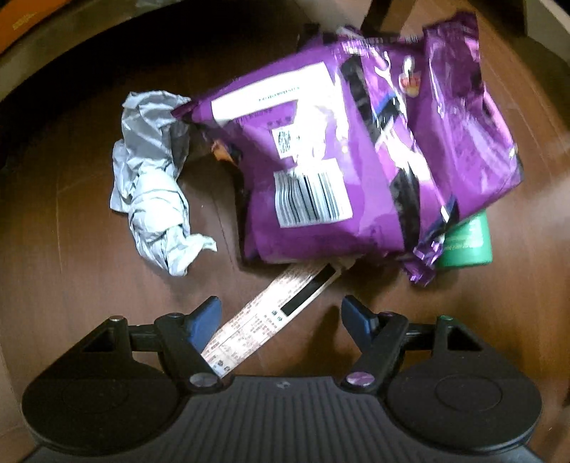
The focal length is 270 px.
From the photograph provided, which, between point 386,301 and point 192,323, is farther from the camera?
point 386,301

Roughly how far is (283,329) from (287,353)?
0.053 ft

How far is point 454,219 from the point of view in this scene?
0.111m

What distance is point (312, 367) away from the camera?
0.516 feet

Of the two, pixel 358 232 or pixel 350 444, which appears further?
pixel 358 232

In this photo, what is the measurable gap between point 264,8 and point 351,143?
0.227 meters

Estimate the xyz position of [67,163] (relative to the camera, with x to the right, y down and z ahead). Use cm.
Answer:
(-18.6, -6.3, 16.8)

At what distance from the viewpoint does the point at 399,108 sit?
114 millimetres

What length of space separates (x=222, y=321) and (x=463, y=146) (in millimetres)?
170

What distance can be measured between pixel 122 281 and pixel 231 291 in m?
0.078

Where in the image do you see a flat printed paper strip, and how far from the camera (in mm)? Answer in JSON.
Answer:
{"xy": [271, 313], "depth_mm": 160}

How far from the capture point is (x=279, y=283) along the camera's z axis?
0.164m

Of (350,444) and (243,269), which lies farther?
(243,269)

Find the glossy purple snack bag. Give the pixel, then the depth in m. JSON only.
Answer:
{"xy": [356, 150], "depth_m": 0.114}

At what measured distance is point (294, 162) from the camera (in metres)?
0.118

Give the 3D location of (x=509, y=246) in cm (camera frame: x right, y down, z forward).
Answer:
(21.6, 1.0, 18.3)

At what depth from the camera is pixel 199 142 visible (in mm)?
172

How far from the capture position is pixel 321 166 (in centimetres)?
11.6

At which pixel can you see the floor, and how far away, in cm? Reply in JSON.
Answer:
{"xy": [89, 285], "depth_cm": 15.5}

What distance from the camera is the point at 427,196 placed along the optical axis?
111mm
